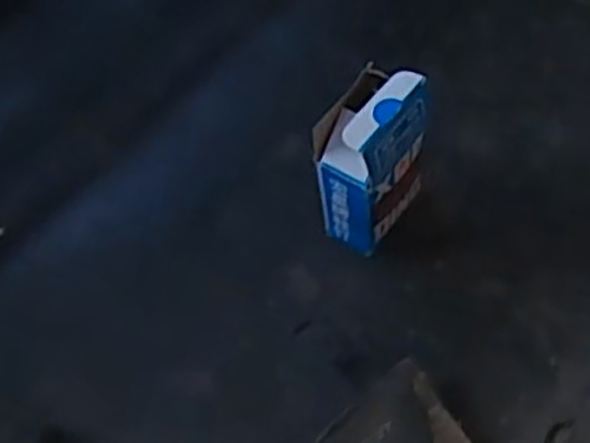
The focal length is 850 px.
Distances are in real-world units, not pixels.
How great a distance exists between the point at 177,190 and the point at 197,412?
192mm

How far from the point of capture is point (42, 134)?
0.770 meters

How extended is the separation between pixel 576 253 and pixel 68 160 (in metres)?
0.436

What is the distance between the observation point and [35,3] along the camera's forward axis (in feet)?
2.745

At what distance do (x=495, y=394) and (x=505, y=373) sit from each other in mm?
19

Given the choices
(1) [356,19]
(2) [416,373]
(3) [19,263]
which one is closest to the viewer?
(2) [416,373]

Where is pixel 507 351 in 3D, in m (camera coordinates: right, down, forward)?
(0.159, 0.098, 0.638)

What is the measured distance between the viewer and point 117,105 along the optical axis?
30.89 inches

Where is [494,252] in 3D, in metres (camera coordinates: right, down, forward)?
(0.159, 0.025, 0.677)

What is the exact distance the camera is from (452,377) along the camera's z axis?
629 millimetres

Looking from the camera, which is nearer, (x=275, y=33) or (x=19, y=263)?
(x=19, y=263)

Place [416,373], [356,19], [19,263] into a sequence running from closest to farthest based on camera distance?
[416,373] < [19,263] < [356,19]

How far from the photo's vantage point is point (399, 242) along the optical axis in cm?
68.0

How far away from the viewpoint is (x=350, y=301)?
2.160 feet

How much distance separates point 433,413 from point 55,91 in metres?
0.451

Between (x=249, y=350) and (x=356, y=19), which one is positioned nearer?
(x=249, y=350)

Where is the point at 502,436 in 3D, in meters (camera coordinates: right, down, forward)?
(0.149, 0.154, 0.608)

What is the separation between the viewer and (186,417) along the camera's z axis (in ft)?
2.080

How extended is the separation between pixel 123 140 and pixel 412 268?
28.3 cm

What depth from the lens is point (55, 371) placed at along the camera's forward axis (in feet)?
2.131

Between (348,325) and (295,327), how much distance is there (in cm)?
4.1

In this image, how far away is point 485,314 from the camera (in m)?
0.655

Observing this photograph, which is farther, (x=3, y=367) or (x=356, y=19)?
(x=356, y=19)
